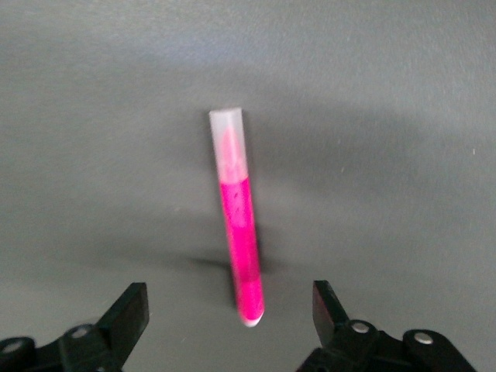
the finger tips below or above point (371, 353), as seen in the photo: above
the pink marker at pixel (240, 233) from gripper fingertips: 3.8 centimeters
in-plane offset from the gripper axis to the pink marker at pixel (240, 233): right by 0.5 centimeters, then up by 3.7 centimeters
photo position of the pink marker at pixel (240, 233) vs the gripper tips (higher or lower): higher
